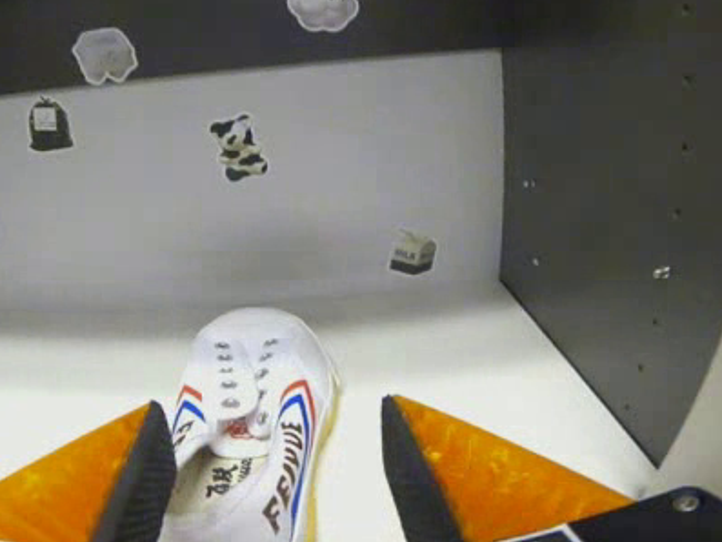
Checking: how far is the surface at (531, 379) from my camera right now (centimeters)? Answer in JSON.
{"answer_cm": 36.7}

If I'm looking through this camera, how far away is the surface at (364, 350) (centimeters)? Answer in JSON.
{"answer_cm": 41.2}

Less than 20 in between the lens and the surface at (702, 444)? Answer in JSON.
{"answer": true}

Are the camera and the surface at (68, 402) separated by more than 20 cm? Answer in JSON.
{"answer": true}

